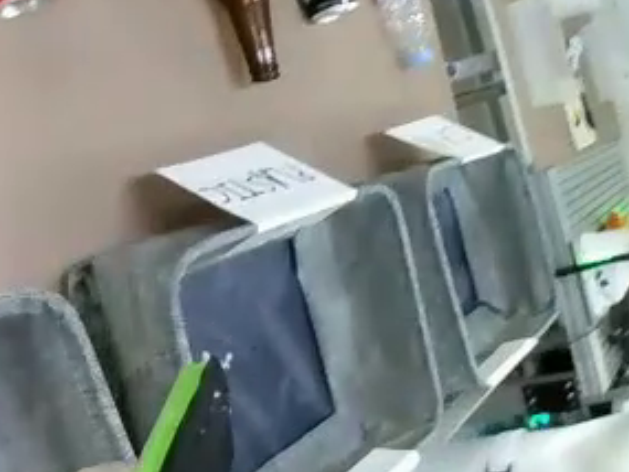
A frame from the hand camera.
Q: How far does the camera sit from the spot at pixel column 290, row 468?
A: Its depth is about 0.631 m.
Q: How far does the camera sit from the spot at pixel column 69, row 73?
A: Its depth is about 0.535 m.
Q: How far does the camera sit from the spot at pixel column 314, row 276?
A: Its depth is about 0.705 m.
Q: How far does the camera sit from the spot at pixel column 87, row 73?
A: Its depth is about 0.549 m.
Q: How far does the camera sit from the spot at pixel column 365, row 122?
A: Its depth is about 0.862 m.
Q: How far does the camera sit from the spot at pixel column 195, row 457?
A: Its depth is about 0.128 m.
